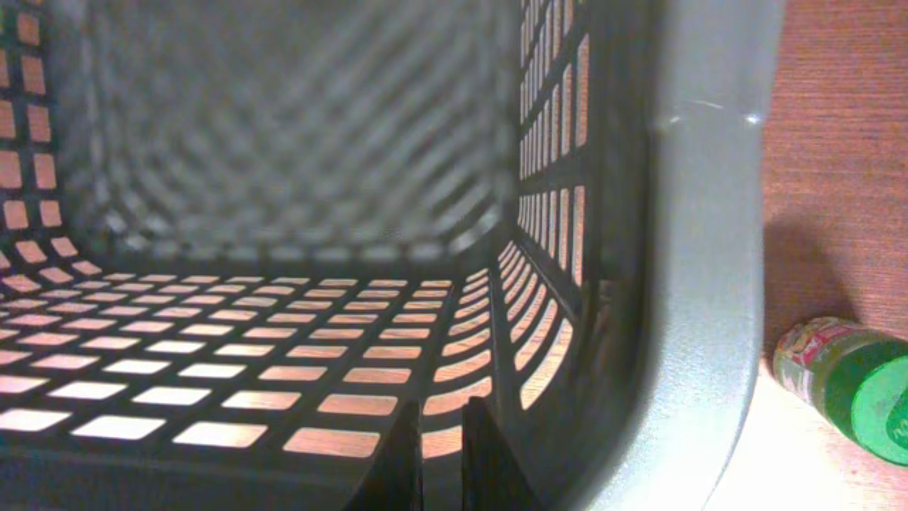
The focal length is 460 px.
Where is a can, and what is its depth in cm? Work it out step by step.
Location: (840, 361)
Endpoints: (834, 425), (871, 330)
Span in pixels = √((871 − 834)² + (425 − 330)²) = 102 px
Real span ≈ 6.3 cm
Depth = focal length × real span ÷ span in pixels = 460 × 6.3 ÷ 102 = 28.4 cm
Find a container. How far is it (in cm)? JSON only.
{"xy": [376, 206], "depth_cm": 33.7}
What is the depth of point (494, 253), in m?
0.329
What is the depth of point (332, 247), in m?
0.346
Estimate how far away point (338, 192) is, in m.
0.340
